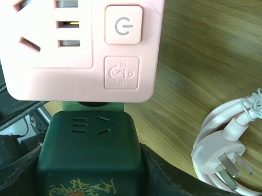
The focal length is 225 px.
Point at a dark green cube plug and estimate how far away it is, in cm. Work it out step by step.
Pixel: (88, 170)
Edge pixels: (37, 166), (143, 167)
Apparent size = √((143 - 37)² + (167 - 166)²) = 106 px
True size ≈ 5.4 cm
Distance from the camera = focal length × true size / apparent size = 225 × 5.4 / 106 = 11.5 cm
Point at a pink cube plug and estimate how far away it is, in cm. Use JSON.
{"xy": [74, 40], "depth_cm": 9.9}
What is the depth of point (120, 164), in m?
0.11
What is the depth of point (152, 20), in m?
0.09
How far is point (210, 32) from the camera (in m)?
0.17
